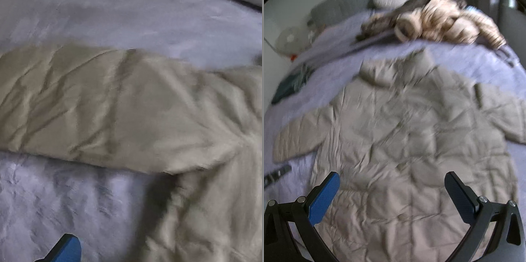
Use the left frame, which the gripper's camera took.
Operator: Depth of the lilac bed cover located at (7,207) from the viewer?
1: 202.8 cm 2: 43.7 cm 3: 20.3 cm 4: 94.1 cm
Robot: 3
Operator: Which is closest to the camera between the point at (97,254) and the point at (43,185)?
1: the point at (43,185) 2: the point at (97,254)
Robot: 2
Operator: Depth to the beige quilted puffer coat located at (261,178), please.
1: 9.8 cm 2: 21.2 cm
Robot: 2
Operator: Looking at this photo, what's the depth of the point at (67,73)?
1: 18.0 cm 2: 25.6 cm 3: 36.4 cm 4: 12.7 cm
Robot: 2
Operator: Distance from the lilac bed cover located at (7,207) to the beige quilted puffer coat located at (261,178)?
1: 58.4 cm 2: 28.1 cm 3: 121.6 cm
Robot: 2
